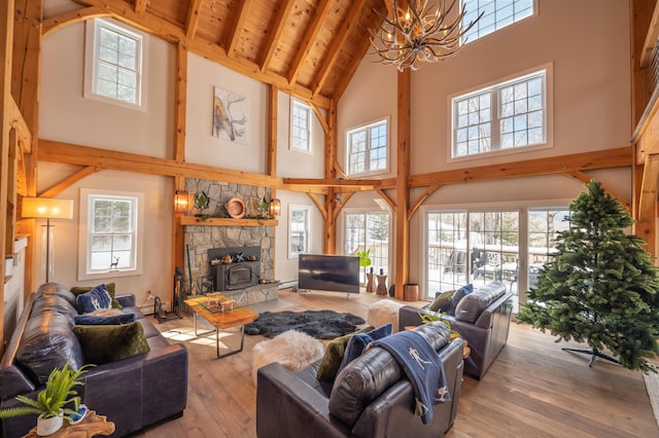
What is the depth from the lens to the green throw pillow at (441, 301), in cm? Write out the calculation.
Opposite edges: (428, 309), (454, 290)
True size parallel to the image plane ≈ 43.0 cm
Size in the image = √((454 − 428)² + (309 − 290)²) = 32 px
Focal length ≈ 290 px
Distance from the camera = focal length × true size ÷ size in the image = 290 × 43.0 ÷ 32 = 389.7 cm
